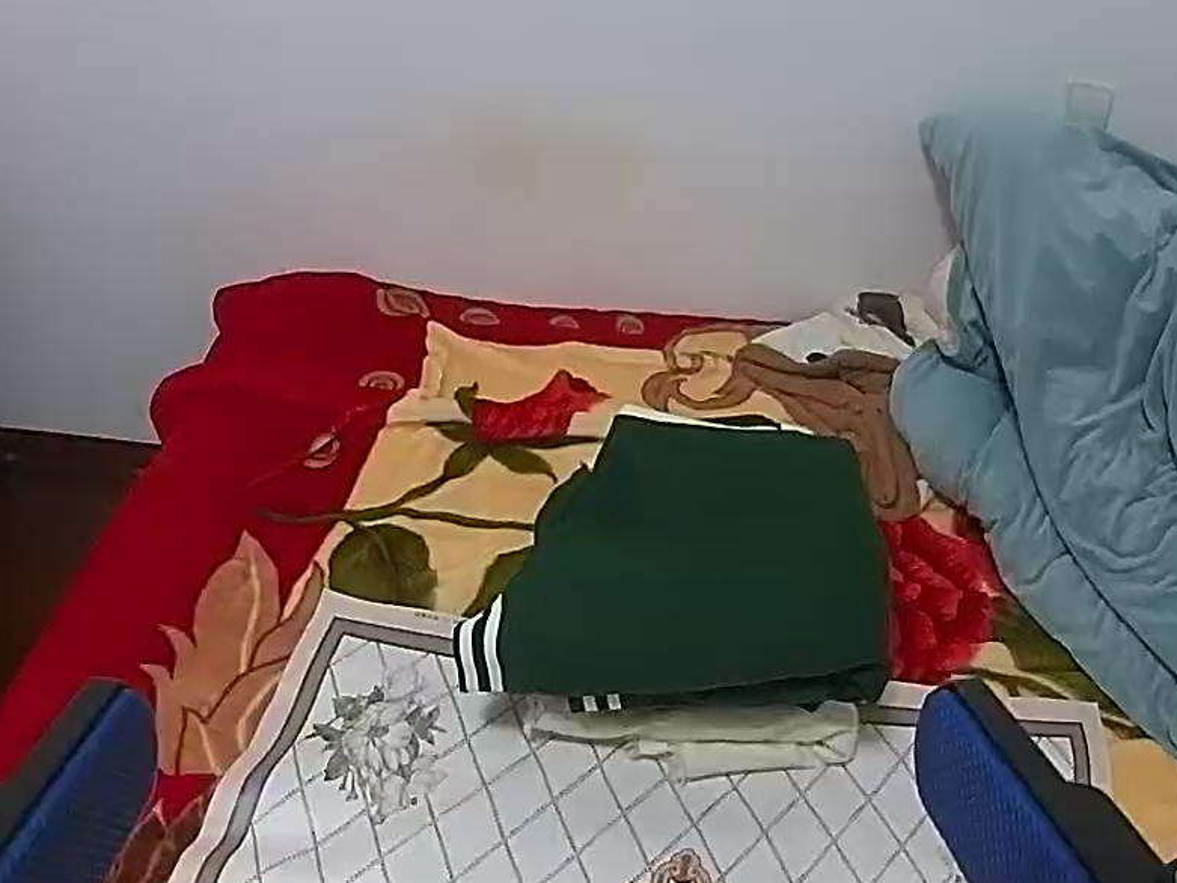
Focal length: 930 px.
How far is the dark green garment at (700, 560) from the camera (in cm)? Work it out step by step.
Physical span ≈ 47.2 cm
Opposite edges: (520, 565), (884, 555)
Span in pixels = √((884 - 520)² + (565 - 555)²) = 364 px
Depth = focal length · physical span / span in pixels = 930 · 47.2 / 364 = 120.6 cm
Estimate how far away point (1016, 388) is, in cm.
145.3
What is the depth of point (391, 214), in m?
2.08
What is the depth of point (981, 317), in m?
1.56
